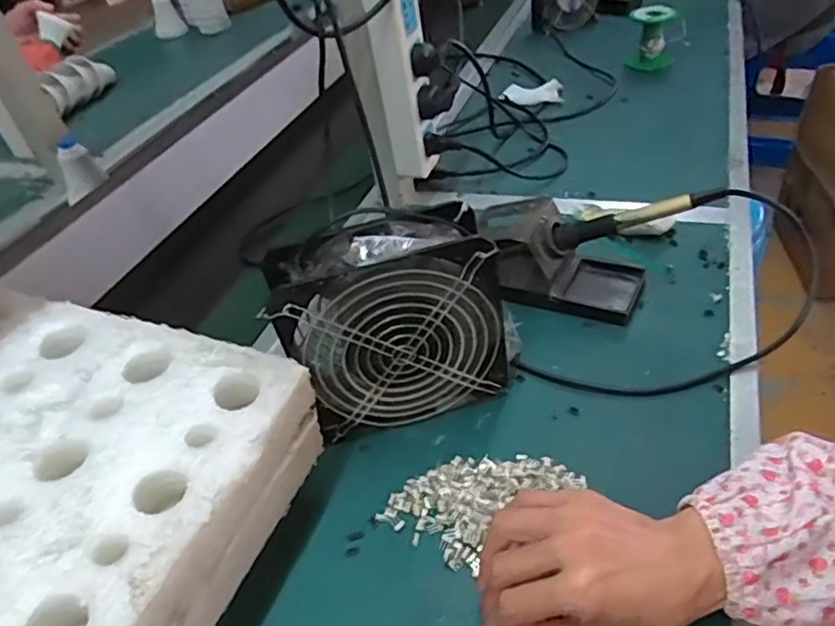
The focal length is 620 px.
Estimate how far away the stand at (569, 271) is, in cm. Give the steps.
Endpoints: (480, 234), (645, 271)
Physical size ≈ 15.0 cm
Size in pixels = √((645 − 480)² + (271 − 234)²) = 169 px
Depth = focal length × physical size ÷ size in pixels = 620 × 15.0 ÷ 169 = 55.0 cm
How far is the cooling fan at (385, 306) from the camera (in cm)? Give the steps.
Endpoints: (273, 329), (497, 249)
Physical size ≈ 17.1 cm
Size in pixels = √((497 − 273)² + (329 − 249)²) = 238 px
Depth = focal length × physical size ÷ size in pixels = 620 × 17.1 ÷ 238 = 44.5 cm
